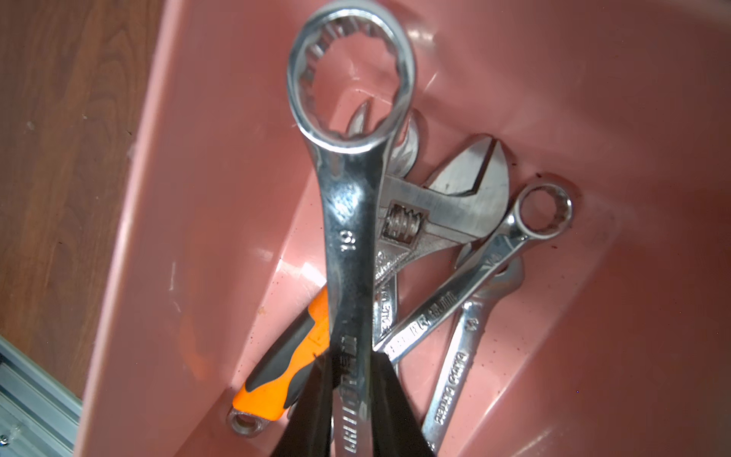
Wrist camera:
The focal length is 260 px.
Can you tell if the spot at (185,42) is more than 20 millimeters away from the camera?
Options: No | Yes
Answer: Yes
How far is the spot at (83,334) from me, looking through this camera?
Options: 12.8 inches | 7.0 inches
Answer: 7.0 inches
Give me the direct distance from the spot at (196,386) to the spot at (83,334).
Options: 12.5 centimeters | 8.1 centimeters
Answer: 12.5 centimeters
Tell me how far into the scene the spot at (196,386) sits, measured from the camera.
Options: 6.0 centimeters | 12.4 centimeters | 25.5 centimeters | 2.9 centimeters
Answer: 12.4 centimeters
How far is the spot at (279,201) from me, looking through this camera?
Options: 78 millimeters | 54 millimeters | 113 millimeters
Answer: 113 millimeters
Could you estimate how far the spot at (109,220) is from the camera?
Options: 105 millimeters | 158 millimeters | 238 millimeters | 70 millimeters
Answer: 158 millimeters
